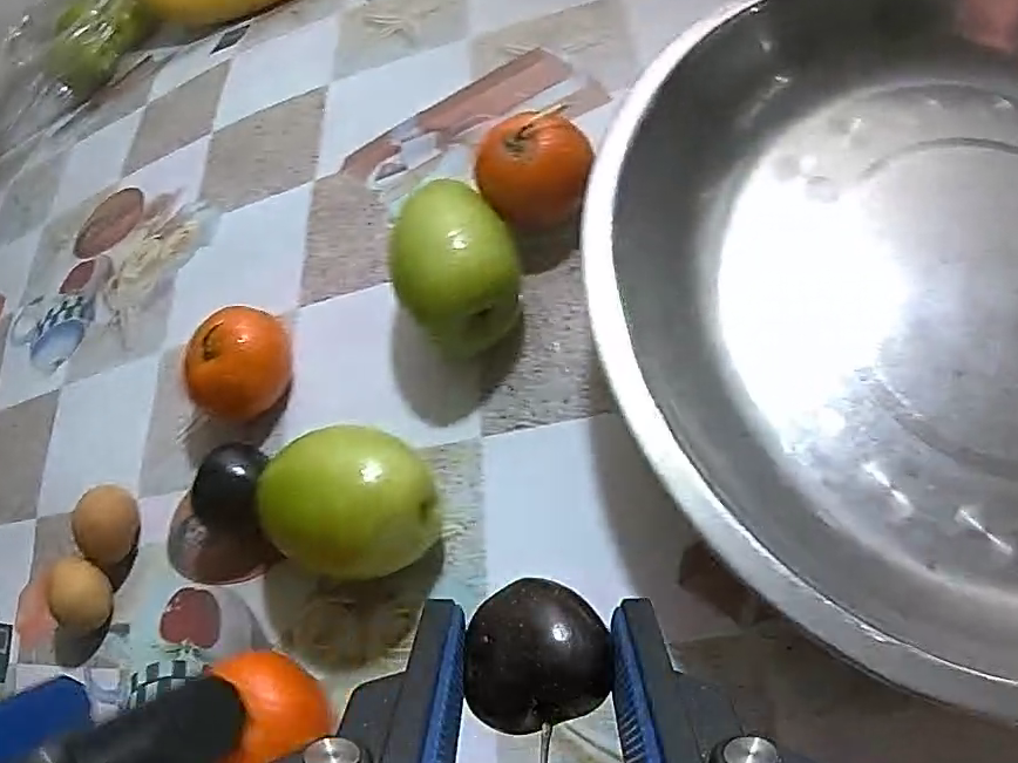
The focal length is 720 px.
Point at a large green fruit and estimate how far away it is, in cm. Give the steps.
Position in the image: (346, 501)
Opposite edges: (341, 426), (354, 578)
Apparent size = √((354 - 341)² + (578 - 426)²) = 153 px
Physical size ≈ 3.7 cm
Depth = focal length · physical size / apparent size = 720 · 3.7 / 153 = 17.4 cm
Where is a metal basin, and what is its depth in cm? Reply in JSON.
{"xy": [972, 321], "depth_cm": 16.5}
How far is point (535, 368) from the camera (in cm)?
19.9
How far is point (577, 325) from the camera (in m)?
0.201
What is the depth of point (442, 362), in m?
0.210
